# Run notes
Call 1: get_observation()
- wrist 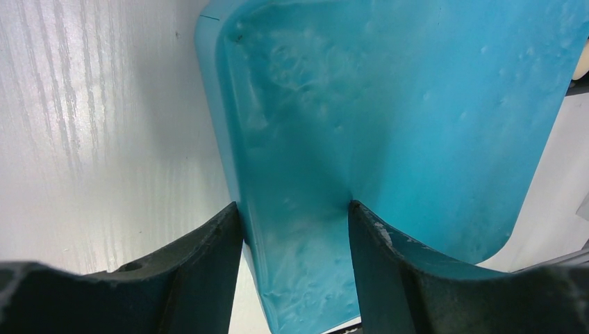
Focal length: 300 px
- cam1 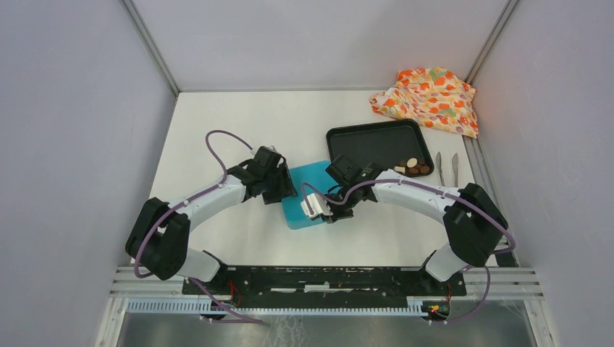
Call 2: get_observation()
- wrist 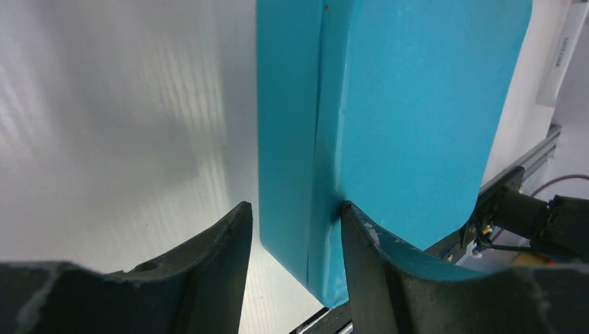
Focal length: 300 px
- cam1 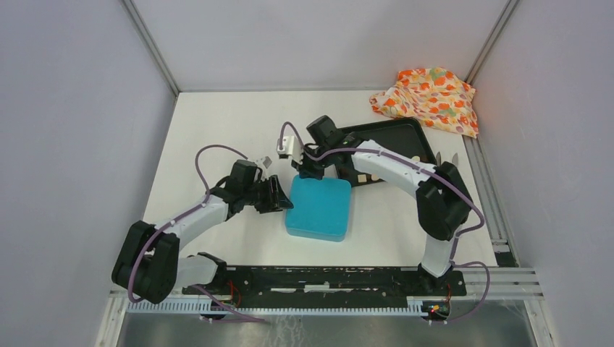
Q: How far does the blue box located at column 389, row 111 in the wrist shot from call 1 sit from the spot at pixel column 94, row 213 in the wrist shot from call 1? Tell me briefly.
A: 16.1 centimetres or so.
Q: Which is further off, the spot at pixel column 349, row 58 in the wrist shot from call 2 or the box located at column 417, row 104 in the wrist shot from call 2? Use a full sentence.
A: That's the box located at column 417, row 104 in the wrist shot from call 2.
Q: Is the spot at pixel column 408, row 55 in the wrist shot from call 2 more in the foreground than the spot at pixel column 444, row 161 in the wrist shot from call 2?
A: yes
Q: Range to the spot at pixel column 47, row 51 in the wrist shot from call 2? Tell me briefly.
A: About 10.9 centimetres.
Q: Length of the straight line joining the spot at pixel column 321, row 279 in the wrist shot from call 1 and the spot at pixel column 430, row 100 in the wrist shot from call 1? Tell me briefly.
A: The distance is about 11.1 centimetres.
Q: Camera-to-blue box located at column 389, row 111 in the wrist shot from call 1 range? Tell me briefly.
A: I'd say 14.0 centimetres.
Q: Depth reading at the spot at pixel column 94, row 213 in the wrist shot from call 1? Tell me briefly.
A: About 15.8 centimetres.
